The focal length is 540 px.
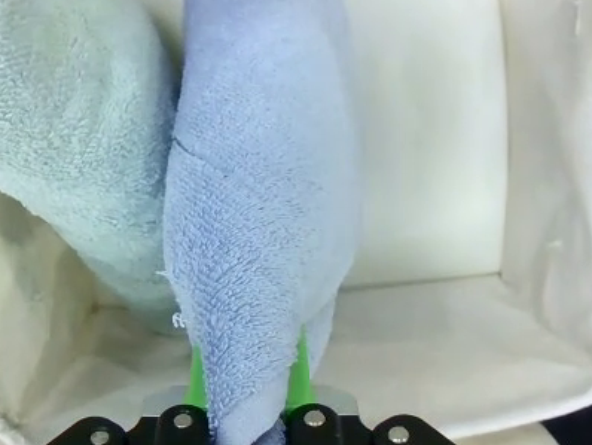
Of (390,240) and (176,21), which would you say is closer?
(176,21)

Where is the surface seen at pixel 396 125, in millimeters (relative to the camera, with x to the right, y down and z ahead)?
(57, -54, 300)

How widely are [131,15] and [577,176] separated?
0.689 ft

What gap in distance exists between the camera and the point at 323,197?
0.503 ft

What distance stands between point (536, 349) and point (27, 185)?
0.237 meters

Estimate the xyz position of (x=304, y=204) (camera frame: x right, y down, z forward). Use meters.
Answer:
(0.002, -0.005, 0.148)

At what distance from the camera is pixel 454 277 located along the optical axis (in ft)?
1.074

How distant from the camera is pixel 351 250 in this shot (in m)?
0.167

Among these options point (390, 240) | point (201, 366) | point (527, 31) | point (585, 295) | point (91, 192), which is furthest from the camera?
point (390, 240)

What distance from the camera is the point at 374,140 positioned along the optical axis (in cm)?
30.1

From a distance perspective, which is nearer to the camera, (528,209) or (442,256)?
(528,209)

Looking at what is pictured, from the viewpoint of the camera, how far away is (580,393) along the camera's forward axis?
8.17 inches

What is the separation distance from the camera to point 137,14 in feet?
0.595

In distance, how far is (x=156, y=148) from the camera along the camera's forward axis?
17.7cm

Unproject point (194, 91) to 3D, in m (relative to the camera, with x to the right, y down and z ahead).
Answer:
(-0.031, -0.040, 0.161)

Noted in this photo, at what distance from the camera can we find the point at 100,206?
17.3 cm

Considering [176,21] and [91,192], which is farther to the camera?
[176,21]

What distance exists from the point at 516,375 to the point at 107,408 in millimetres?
184

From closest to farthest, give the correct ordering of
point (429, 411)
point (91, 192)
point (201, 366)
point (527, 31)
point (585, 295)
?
point (201, 366)
point (91, 192)
point (429, 411)
point (585, 295)
point (527, 31)

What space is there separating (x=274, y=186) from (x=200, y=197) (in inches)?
0.79

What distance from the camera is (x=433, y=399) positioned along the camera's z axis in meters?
0.221

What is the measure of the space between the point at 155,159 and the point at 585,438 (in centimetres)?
39.4

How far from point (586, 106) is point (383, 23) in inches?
4.76
